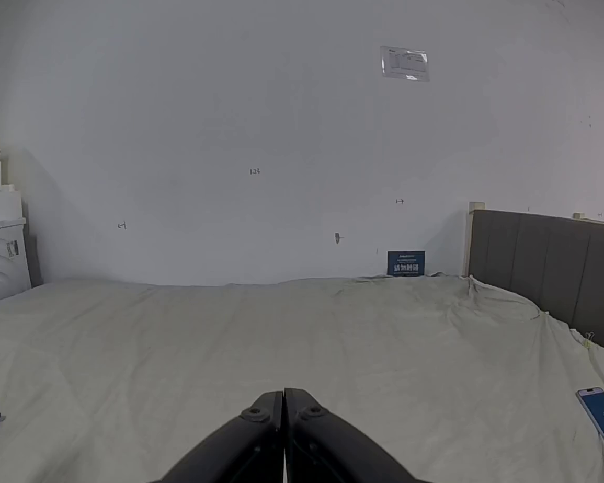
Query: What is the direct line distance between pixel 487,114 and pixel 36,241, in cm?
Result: approximately 242.7 centimeters
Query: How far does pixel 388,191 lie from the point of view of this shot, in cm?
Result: approximately 122.6 centimeters
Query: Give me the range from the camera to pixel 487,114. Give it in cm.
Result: approximately 117.3 centimeters
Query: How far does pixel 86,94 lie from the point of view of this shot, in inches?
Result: approximately 44.5 inches
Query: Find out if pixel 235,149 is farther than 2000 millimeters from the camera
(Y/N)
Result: N
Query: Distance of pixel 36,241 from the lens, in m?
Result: approximately 1.219 meters
